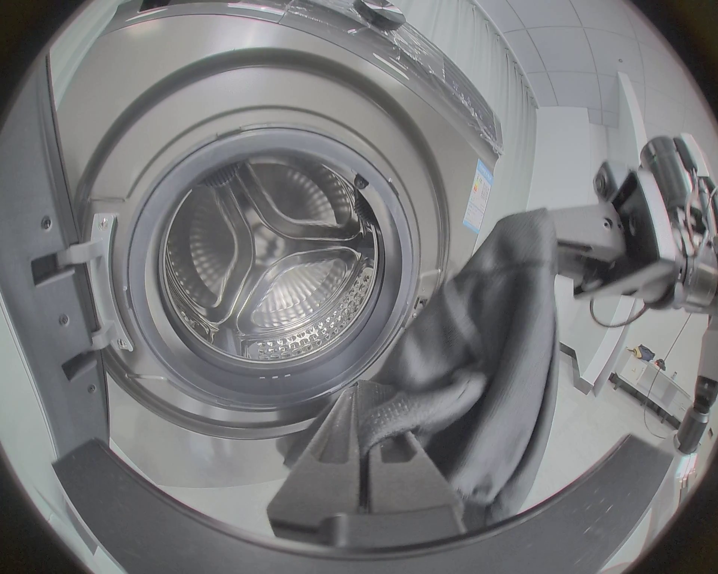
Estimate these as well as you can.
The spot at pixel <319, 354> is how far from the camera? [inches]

12.7in

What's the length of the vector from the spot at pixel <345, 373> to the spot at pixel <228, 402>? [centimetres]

16.6cm

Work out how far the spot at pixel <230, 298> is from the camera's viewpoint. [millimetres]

423mm

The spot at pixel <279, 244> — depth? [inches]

17.0in

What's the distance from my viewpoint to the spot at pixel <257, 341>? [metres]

0.472m

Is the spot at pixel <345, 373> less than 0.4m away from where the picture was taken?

Yes

